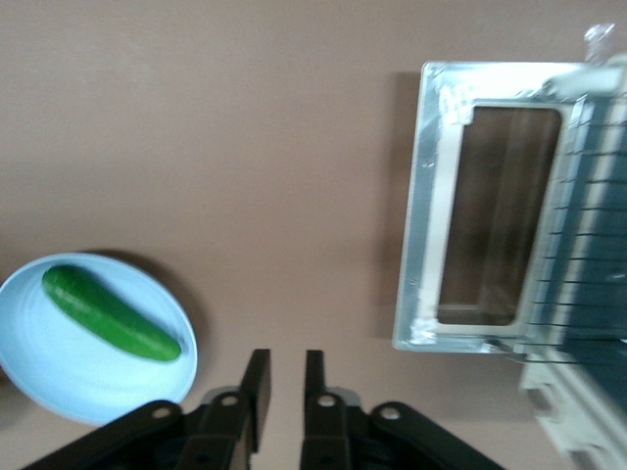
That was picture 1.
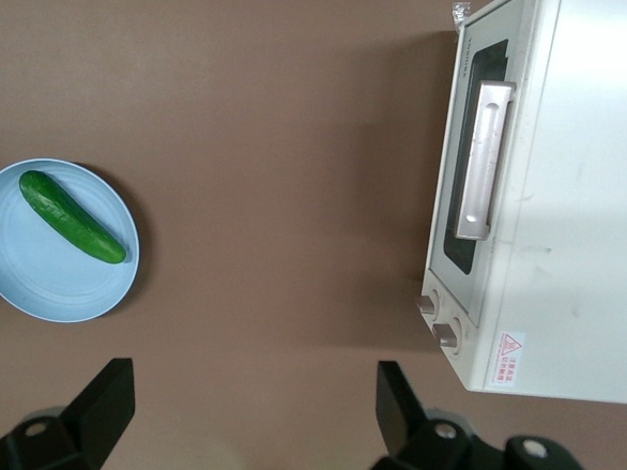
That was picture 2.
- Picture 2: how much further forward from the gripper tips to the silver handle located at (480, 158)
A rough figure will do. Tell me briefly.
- 20 cm forward.
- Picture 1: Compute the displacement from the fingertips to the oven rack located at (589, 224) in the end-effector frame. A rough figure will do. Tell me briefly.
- 26 cm right, 4 cm up and 20 cm forward.
